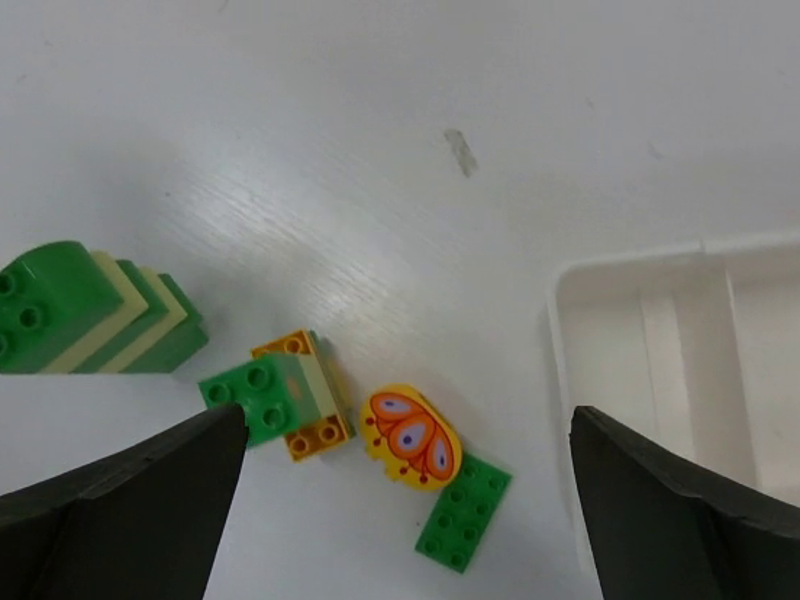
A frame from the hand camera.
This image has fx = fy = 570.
Which side should the gripper move toward to decrease its distance from the white tray at x=731, y=351? Format: JSON
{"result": "right"}

Is the green brick at x=467, y=503 to the right of the white tray at x=731, y=351 or to the left of it, in the image? Format: JSON
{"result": "left"}

Against the white tray at x=731, y=351, is the green brick at x=467, y=503 down or up in the picture? Format: JSON
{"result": "down"}

If the gripper moves 0.2 m straight forward, do its fingertips undershoot the position level with the white tray at x=731, y=351? Format: JSON
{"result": false}

